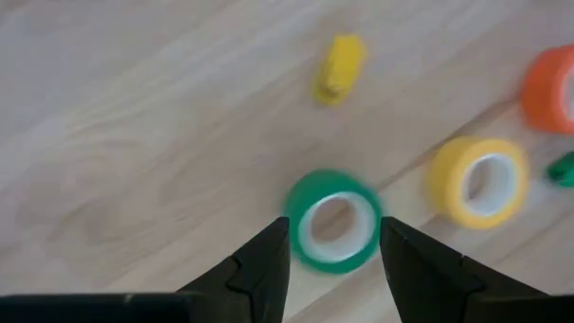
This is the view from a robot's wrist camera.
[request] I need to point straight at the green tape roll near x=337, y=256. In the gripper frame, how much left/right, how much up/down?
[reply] Right by 0.009 metres and down by 0.056 metres.
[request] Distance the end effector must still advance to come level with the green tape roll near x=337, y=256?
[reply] Approx. 0.062 metres.
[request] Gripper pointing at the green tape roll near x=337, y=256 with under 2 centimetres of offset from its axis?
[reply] no
